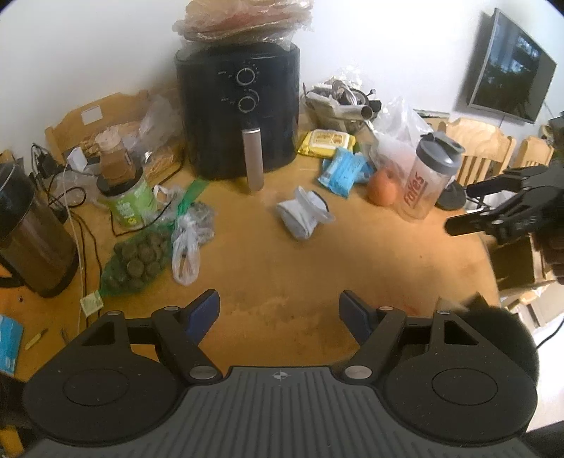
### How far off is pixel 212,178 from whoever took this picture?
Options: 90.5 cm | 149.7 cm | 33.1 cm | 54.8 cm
54.8 cm

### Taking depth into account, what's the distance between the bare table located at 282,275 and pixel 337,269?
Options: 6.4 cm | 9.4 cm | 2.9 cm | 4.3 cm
9.4 cm

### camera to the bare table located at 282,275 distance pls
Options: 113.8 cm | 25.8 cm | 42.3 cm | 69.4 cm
42.3 cm

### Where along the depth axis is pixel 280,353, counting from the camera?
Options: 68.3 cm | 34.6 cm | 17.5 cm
34.6 cm

